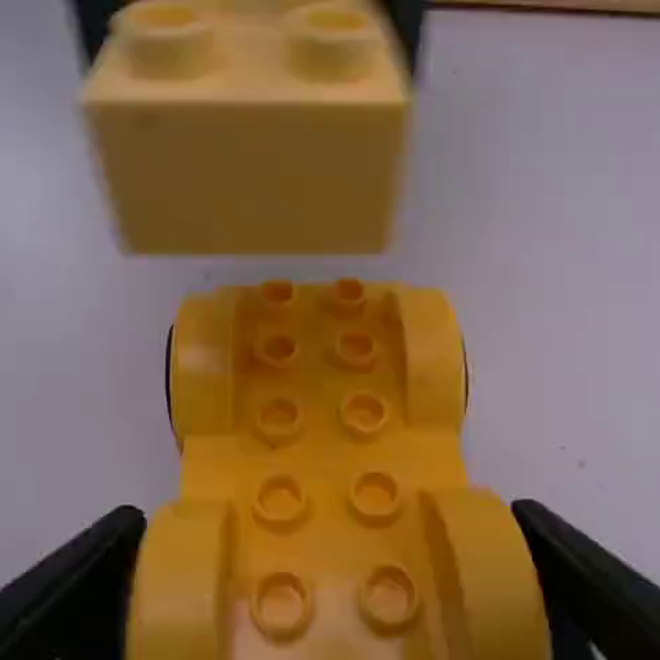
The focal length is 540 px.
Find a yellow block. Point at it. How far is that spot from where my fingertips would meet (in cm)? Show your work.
Where the fingertips would meet: at (328, 534), depth ≈ 9.5 cm
Yellow block: at (248, 117), depth ≈ 5.4 cm
Forward = object depth − fingertip depth = 5.4 − 9.5 = -4.1 cm
Right of the fingertips ≈ -0.8 cm
Down from the fingertips ≈ -5.7 cm
Straight-line distance = √(forward² + right² + down²) = √((-4.1)² + (-0.8)² + (-5.7)²) = 7.1 cm
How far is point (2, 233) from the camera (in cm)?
17.4
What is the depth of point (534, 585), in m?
0.071
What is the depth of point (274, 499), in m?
0.092
